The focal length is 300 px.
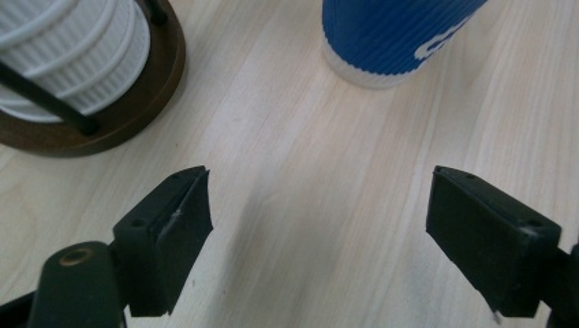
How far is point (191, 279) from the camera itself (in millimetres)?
130

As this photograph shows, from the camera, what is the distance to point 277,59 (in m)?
0.16

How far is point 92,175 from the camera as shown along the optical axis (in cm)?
13.9

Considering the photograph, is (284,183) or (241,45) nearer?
(284,183)

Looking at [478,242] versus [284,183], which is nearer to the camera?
[478,242]

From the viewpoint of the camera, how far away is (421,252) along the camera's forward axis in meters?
0.14

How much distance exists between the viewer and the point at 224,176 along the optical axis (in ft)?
0.47

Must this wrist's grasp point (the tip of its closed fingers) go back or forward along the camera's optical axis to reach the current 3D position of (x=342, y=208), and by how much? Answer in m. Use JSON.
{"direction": "forward", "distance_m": 0.029}

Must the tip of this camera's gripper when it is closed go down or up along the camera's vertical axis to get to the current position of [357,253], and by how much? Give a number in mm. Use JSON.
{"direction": "down", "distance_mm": 34}

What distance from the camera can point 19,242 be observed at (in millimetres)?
129

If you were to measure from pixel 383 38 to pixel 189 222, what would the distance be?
0.10 metres

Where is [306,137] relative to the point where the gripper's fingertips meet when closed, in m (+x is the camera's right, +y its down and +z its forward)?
(-0.001, -0.021, 0.038)

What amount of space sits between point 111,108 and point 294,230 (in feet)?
0.33

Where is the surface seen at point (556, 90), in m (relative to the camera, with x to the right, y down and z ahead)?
(0.153, -0.042, 0.168)

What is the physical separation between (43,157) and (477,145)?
0.713 feet

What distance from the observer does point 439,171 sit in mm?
87

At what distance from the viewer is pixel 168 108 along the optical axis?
0.496ft

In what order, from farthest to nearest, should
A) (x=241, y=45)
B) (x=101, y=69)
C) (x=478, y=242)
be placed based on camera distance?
(x=241, y=45) > (x=101, y=69) > (x=478, y=242)

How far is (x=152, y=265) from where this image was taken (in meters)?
0.07

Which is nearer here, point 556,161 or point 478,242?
point 478,242

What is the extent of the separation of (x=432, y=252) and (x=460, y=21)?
100 mm

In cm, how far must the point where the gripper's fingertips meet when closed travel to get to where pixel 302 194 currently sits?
3.1

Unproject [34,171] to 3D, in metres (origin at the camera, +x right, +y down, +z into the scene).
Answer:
(-0.120, 0.003, 0.138)

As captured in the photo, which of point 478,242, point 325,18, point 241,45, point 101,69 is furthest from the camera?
point 241,45

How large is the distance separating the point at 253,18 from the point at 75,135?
11.0cm

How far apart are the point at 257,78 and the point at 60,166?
0.10 metres

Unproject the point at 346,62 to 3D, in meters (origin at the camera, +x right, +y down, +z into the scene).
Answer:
(0.028, -0.051, 0.147)
